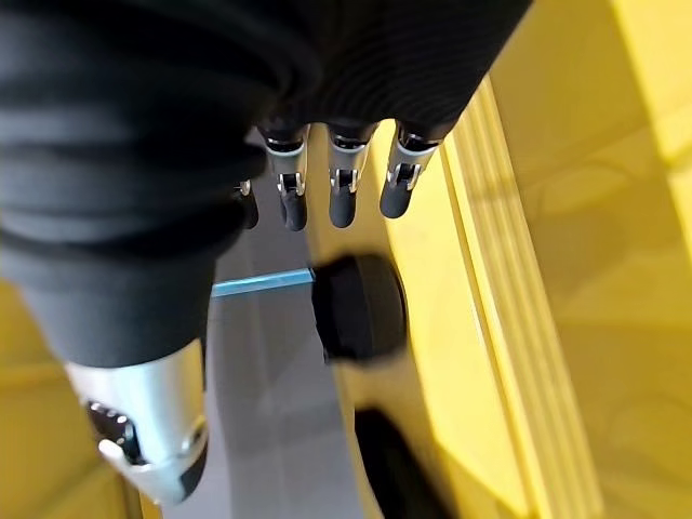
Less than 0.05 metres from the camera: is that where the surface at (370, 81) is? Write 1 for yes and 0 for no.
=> 0
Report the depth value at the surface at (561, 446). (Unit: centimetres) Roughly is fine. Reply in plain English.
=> Looking through the camera, the surface at (561, 446) is about 18 centimetres away.
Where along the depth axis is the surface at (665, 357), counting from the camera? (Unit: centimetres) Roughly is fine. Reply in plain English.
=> In camera coordinates, the surface at (665, 357) has a depth of 15 centimetres.
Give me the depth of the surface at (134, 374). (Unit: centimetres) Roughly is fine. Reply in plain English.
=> Along the camera's viewing axis, the surface at (134, 374) is 6 centimetres out.
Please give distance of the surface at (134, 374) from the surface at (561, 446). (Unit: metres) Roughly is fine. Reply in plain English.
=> Measured in 3D, the distance from the surface at (134, 374) to the surface at (561, 446) is 0.21 metres.
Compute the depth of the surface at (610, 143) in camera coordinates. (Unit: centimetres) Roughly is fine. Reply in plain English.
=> The surface at (610, 143) is at a depth of 15 centimetres.
